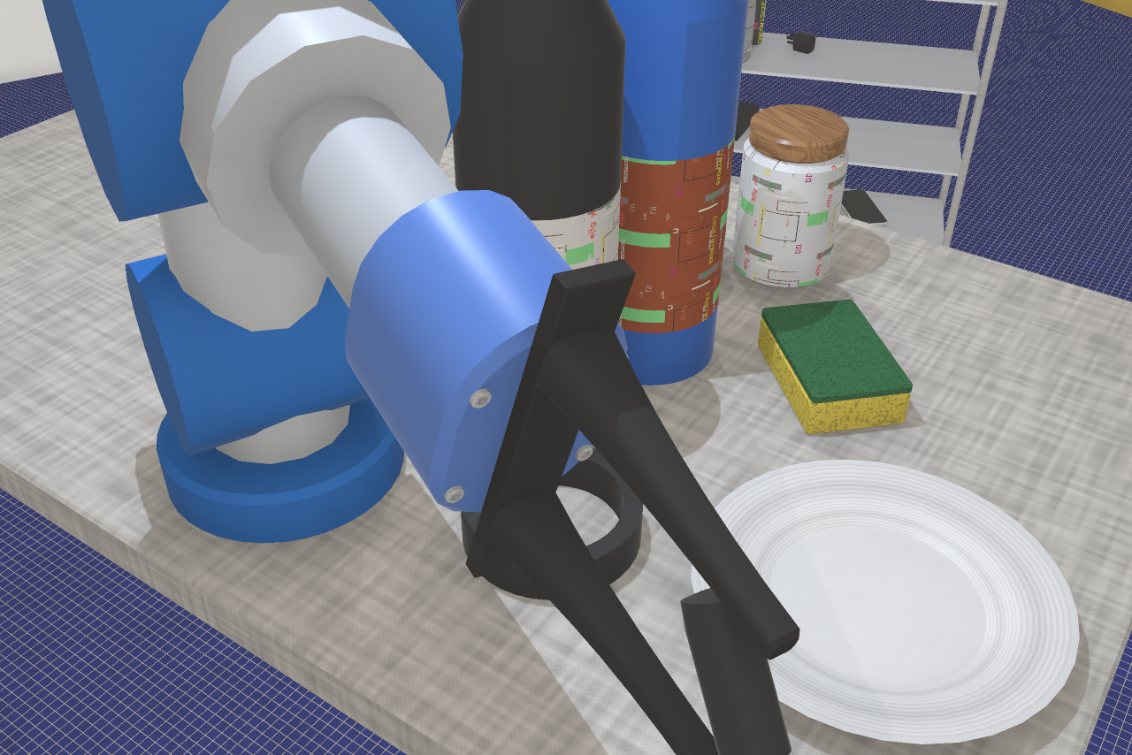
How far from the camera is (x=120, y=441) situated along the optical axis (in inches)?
26.36

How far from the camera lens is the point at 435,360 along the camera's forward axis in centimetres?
26.0

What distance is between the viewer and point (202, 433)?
0.555 m

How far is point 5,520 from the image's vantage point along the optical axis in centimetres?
178.6

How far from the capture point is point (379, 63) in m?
0.326

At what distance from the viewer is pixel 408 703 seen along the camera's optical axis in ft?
1.709

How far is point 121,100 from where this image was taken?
1.046 ft

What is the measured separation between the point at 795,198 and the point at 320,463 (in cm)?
36.4

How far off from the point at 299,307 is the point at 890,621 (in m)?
0.327

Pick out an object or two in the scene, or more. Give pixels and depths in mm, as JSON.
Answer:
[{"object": "sponge", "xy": [833, 367], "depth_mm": 681}]

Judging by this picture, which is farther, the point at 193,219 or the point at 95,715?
the point at 95,715

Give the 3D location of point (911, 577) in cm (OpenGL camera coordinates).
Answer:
(17.7, -10.3, -58.0)

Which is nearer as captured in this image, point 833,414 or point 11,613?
point 833,414

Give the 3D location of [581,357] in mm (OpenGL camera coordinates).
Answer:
(3, 4, -246)

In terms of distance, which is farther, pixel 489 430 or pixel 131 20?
pixel 131 20

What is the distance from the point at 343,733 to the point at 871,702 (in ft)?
3.608

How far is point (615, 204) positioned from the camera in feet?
1.948

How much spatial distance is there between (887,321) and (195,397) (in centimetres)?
46.4
